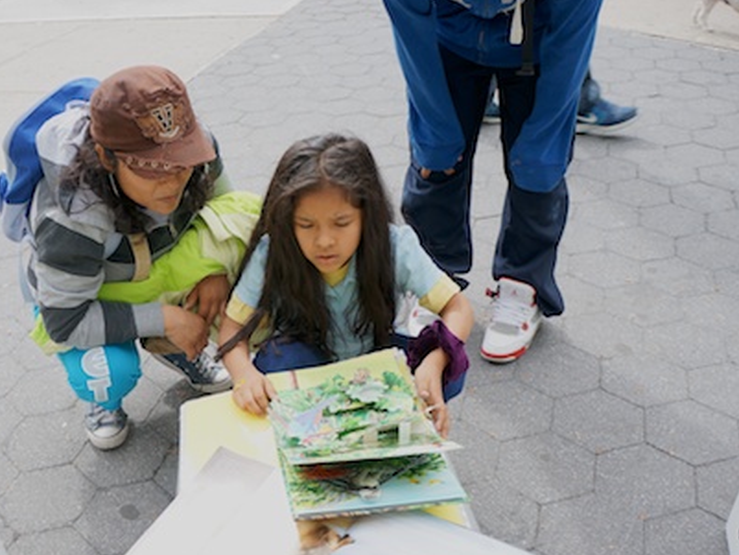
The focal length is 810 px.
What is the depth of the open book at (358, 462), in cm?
128.5
